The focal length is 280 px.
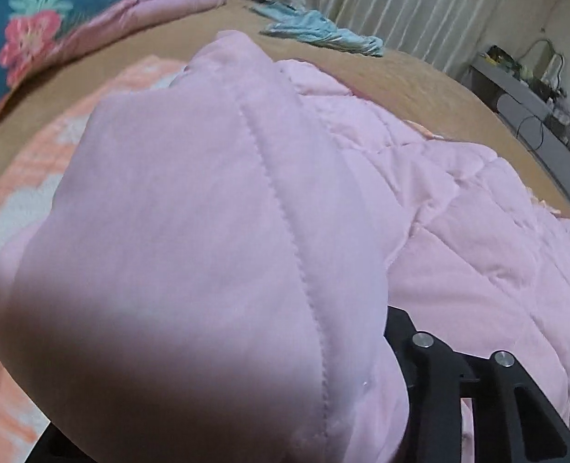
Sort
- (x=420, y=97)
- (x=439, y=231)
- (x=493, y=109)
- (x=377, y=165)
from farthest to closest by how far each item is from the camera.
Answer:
1. (x=493, y=109)
2. (x=420, y=97)
3. (x=377, y=165)
4. (x=439, y=231)

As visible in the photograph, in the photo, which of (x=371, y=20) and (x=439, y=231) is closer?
(x=439, y=231)

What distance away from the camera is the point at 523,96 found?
4.314 ft

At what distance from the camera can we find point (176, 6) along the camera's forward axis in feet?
1.977

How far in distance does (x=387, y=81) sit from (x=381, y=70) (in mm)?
102

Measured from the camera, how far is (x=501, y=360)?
6.0cm

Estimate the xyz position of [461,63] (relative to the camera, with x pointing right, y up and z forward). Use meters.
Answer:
(1.614, 1.559, 1.918)

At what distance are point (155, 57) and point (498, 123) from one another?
4.143ft

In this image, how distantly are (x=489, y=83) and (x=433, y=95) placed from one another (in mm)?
1888

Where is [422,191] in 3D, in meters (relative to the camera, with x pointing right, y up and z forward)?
(0.089, 0.025, 0.168)

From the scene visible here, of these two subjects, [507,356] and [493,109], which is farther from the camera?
[493,109]

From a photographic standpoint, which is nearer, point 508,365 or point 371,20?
point 508,365

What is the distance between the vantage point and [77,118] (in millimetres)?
276

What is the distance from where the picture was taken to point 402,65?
0.914 meters

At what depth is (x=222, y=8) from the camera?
0.896 metres

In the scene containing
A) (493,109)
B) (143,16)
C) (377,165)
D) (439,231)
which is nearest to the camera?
(439,231)

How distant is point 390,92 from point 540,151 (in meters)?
1.431

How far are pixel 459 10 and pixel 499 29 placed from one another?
1.666 ft

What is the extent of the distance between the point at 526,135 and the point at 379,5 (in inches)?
61.82

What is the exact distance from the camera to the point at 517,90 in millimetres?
1373

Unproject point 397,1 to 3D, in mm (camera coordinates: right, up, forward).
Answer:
(898, 1908, 1640)

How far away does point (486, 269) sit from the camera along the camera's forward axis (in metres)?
0.129

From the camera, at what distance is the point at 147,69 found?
1.249ft
